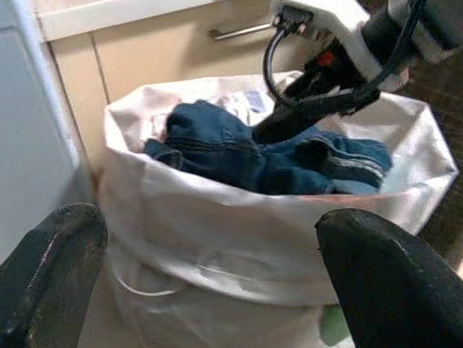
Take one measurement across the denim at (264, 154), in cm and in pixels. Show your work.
Actual size ≈ 22.6 cm
Endpoints: (166, 132), (381, 182)
Size in the image = √((381 - 166)² + (182 - 132)²) = 221 px
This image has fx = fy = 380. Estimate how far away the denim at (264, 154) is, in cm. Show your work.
Distance = focal length × actual size / size in the image = 380 × 22.6 / 221 = 38.9 cm
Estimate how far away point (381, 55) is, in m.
0.26
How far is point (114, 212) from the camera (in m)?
0.38
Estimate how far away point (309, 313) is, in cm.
39.0
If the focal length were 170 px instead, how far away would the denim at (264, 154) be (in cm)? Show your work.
Distance = focal length × actual size / size in the image = 170 × 22.6 / 221 = 17.4 cm
